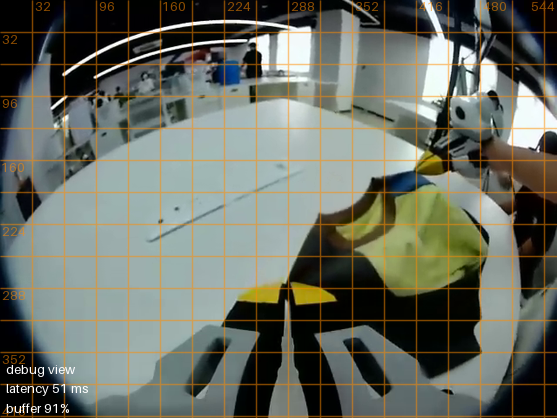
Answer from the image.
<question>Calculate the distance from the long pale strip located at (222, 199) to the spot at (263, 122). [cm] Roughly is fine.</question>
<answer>38</answer>
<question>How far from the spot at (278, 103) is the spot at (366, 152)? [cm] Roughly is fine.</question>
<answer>58</answer>
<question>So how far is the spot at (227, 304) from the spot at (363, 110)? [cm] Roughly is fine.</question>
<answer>490</answer>
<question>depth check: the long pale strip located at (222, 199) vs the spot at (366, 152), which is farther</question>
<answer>spot at (366, 152)</answer>
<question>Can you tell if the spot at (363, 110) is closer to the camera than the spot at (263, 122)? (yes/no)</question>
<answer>No</answer>
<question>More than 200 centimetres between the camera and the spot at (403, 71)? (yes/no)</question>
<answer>Yes</answer>
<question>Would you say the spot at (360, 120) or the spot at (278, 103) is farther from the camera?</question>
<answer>spot at (360, 120)</answer>
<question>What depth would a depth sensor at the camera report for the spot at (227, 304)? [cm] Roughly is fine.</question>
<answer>16</answer>
